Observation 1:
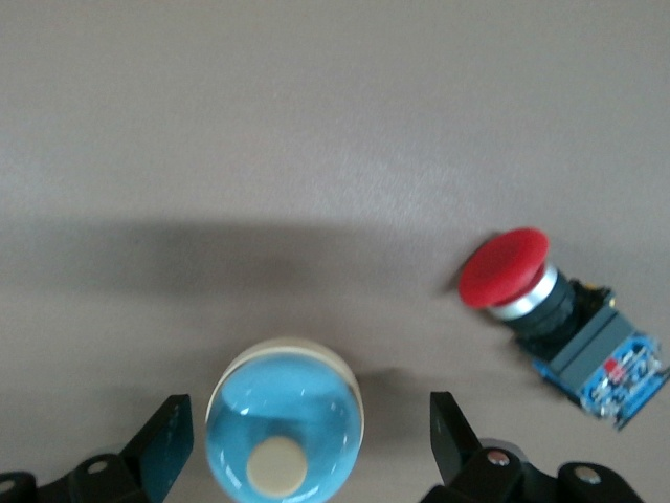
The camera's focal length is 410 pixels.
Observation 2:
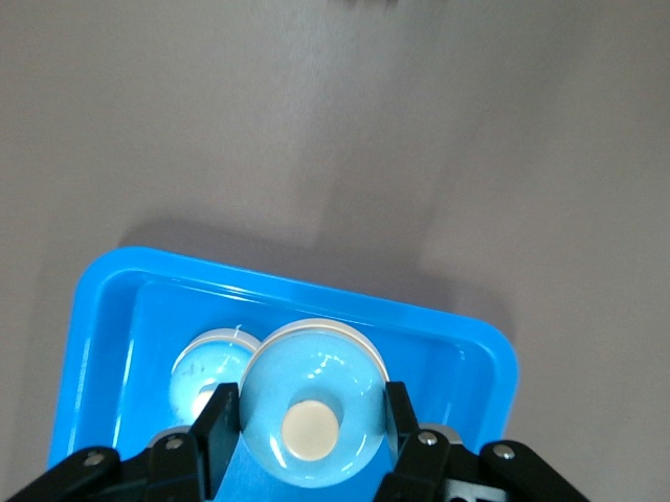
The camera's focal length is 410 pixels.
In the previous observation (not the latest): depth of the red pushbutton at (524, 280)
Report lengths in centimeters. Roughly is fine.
Around 13 cm
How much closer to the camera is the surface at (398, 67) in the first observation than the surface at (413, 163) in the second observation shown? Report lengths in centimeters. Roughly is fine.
9 cm
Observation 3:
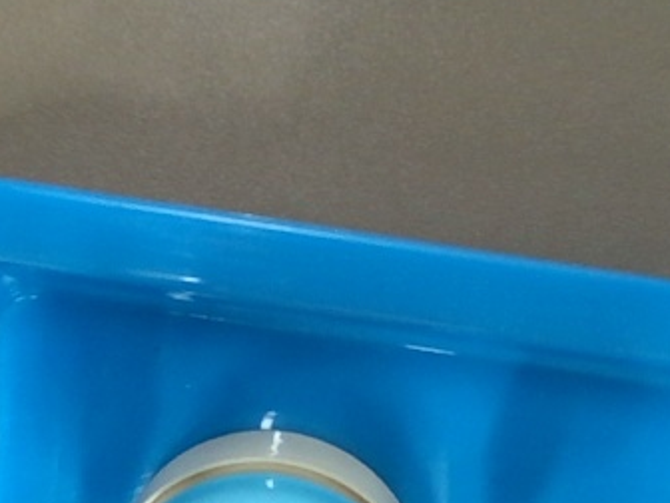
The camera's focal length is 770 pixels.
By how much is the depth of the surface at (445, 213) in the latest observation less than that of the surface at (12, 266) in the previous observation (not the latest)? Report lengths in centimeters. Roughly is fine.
10 cm
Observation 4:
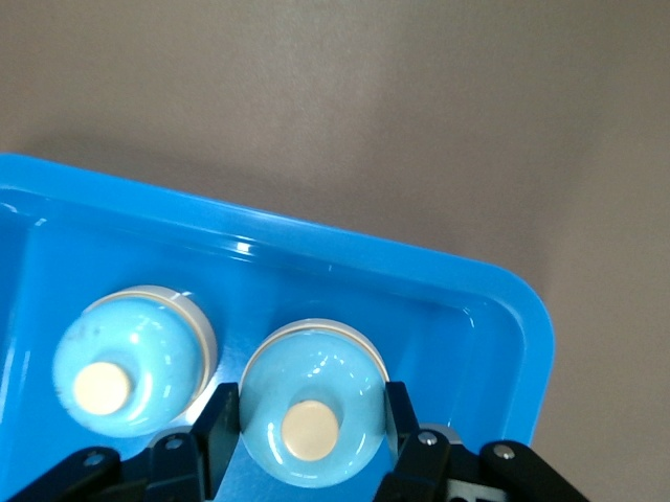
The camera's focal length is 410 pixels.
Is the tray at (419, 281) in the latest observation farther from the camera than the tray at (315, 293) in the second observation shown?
No
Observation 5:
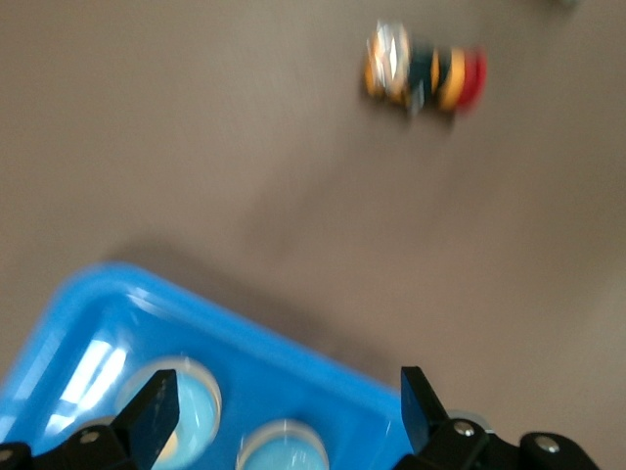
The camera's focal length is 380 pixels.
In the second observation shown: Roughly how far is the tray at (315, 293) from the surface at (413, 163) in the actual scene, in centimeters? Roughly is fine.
Around 10 cm
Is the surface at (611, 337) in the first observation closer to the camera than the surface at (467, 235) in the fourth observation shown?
Yes
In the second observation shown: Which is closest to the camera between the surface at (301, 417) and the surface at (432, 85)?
The surface at (301, 417)
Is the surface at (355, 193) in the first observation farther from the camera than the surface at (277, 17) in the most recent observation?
No
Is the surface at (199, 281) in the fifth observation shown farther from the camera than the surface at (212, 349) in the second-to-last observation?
Yes
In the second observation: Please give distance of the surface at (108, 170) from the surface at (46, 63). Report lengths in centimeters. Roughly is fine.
Around 7 cm
